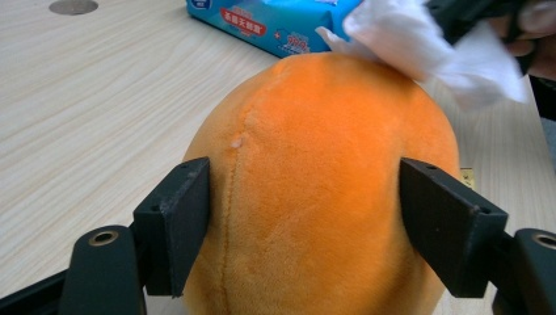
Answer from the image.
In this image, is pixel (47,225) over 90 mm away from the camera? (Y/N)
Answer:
Y
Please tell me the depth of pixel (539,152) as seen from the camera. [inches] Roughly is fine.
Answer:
Roughly 10 in.
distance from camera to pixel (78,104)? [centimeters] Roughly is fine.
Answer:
Roughly 22 cm from the viewpoint.
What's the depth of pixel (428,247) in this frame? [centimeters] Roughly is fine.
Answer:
8 cm from the camera.
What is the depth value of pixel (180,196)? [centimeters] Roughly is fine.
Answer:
I'd estimate 7 cm.
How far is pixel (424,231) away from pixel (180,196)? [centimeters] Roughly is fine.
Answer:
They're about 7 cm apart.
